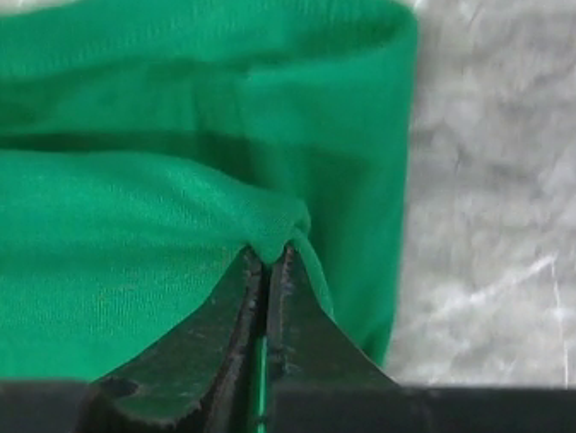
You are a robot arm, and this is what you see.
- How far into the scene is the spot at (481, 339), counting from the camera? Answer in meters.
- About 0.238 meters.
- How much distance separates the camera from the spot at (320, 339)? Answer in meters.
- Estimated at 0.094 meters.
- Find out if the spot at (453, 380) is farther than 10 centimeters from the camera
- Yes.
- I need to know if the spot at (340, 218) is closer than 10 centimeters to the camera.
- No.
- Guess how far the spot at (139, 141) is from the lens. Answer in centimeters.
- Roughly 20.1 centimeters from the viewpoint.
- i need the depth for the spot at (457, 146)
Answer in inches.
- The camera is 8.3 inches from the spot at (457, 146).
